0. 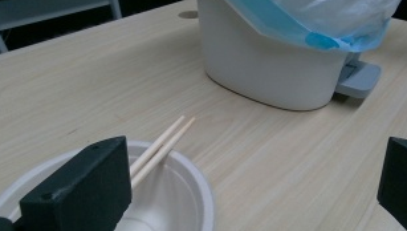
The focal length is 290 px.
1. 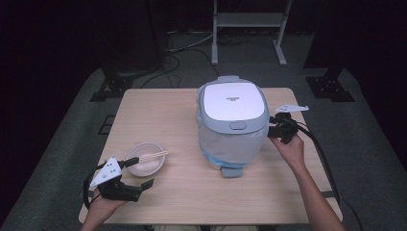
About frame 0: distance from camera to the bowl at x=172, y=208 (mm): 203
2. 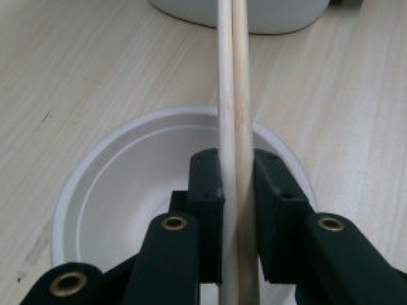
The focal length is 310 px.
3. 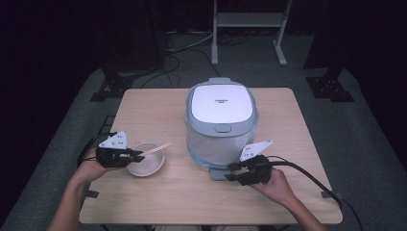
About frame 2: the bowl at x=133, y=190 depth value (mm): 194
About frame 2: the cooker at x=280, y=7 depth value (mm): 238
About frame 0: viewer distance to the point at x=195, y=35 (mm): 497
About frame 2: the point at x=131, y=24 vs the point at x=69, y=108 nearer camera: point at x=69, y=108
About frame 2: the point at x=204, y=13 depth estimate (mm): 260
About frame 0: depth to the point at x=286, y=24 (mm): 222
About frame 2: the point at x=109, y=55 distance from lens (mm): 271
